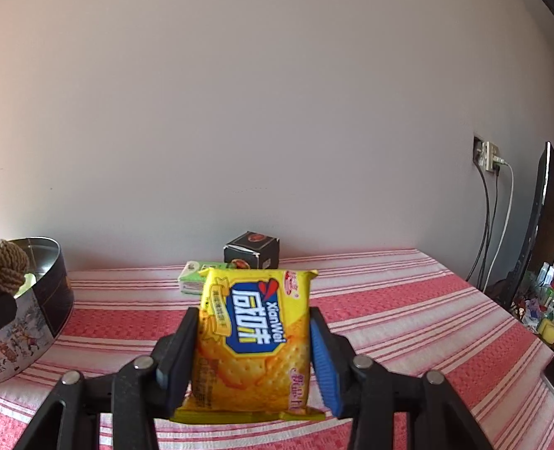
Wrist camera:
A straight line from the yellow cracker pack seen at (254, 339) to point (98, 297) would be 28.3 cm long.
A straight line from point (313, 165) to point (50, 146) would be 41.6 cm long.
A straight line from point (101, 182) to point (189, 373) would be 33.7 cm long.
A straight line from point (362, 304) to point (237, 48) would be 39.2 cm long.
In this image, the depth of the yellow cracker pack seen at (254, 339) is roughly 9.5 cm.
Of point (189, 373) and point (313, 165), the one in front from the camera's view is point (189, 373).
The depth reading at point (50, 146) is 25.9 cm.
